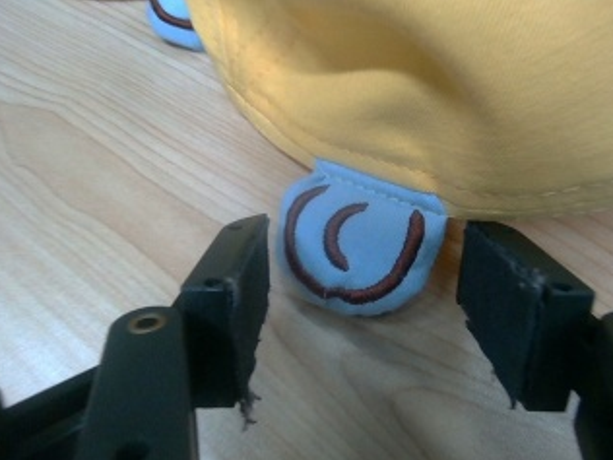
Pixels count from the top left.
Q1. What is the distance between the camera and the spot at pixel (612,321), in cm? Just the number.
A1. 6.3

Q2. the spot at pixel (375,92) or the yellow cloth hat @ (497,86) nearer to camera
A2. yellow cloth hat @ (497,86)

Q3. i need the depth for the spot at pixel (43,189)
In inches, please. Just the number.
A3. 5.6

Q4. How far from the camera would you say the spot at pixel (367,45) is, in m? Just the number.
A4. 0.091

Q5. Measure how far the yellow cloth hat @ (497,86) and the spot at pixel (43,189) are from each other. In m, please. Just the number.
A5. 0.141

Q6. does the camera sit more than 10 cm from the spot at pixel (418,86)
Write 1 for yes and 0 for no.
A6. 0

